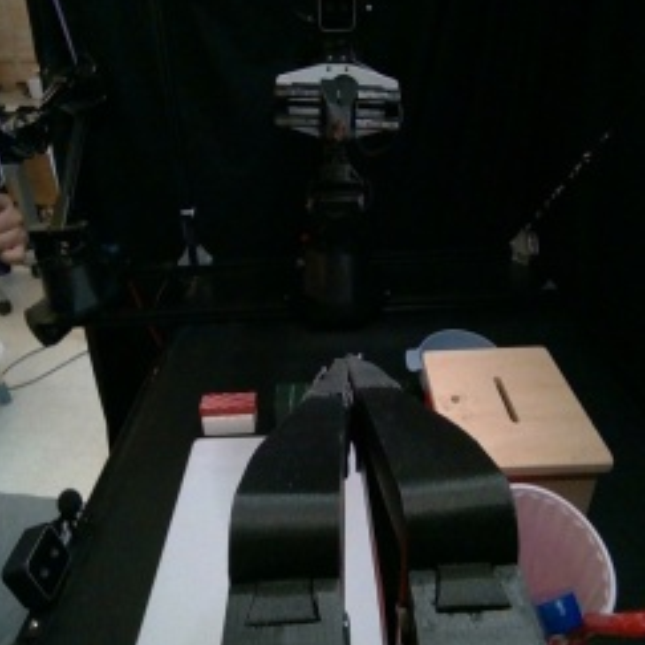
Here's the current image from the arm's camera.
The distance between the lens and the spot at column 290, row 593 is 7.0 cm.
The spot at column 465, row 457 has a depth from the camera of 8.0 cm.
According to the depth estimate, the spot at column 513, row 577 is 7.0 cm from the camera.
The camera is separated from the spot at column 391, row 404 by 10.2 cm.
